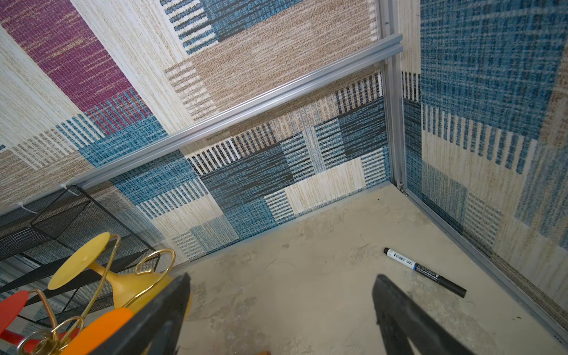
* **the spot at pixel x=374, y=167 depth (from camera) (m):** 0.64
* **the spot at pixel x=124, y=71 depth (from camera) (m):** 0.42
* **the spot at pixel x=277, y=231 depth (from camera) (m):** 0.65
